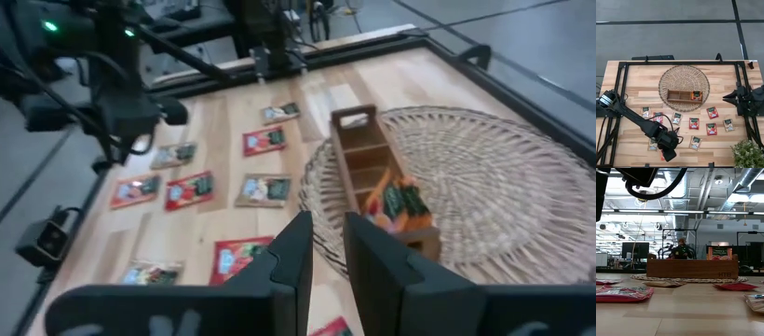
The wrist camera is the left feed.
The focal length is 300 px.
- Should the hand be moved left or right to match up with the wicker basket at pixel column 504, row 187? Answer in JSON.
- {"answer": "right"}
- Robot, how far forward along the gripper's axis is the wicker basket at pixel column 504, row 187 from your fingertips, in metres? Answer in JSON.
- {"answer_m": 0.258}
